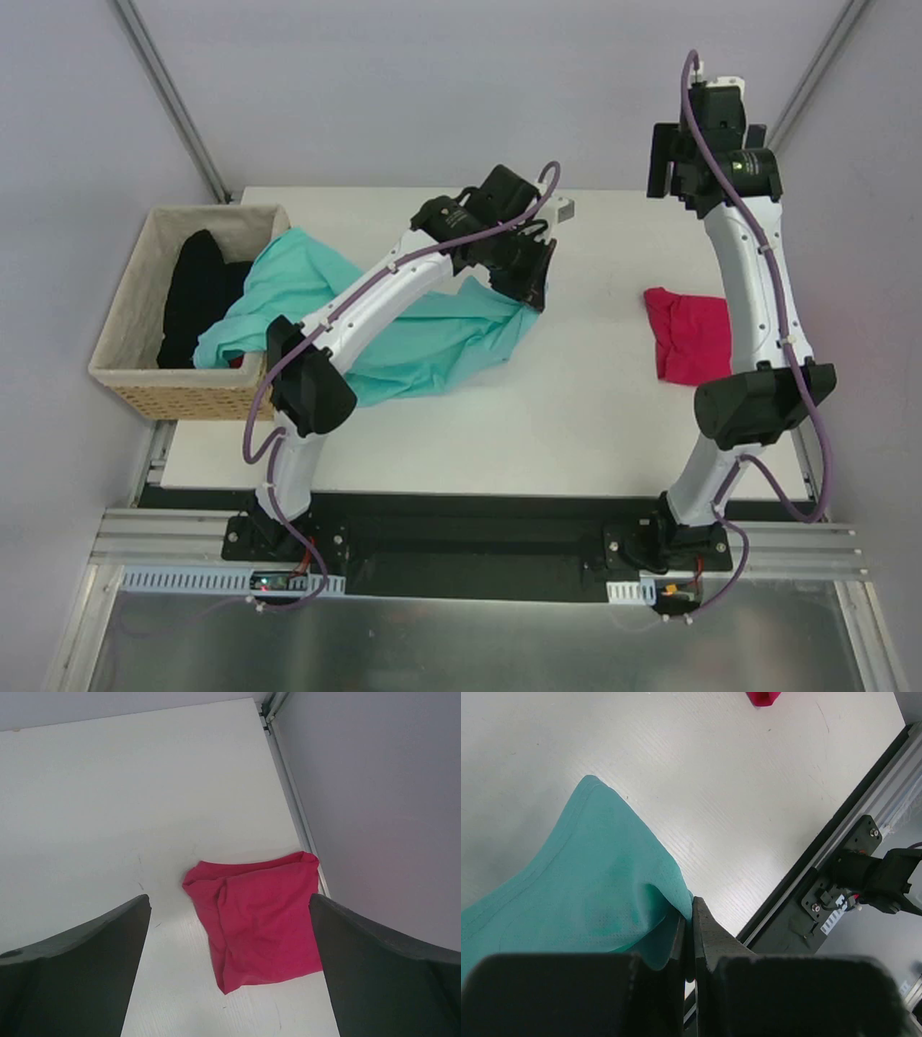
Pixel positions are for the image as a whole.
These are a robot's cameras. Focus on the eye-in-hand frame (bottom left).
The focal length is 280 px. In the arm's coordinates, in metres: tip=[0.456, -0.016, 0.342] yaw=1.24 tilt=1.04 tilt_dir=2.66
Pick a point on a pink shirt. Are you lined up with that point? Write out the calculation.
Pink shirt: at (259, 922)
Where the gripper would land if it went straight down: (183, 905)
Offset right in the picture ≈ 0.118 m
Offset up in the picture ≈ -0.027 m
Picture right, in the arm's axes = (cos(yaw), sin(yaw)) = (cos(1.24), sin(1.24)) = (0.325, 0.946)
Picture up, in the arm's axes = (-sin(yaw), cos(yaw)) = (-0.946, 0.325)
Move = offset right × picture right + offset up × picture up = 0.118 × (0.325, 0.946) + (-0.027) × (-0.946, 0.325) = (0.064, 0.103) m
Target = tip + move = (0.456, -0.016) + (0.064, 0.103) = (0.520, 0.087) m
Length of the move = √(0.064² + 0.103²) = 0.121 m
Lined up (within 0.02 m)? 0.121 ≥ 0.02, so no
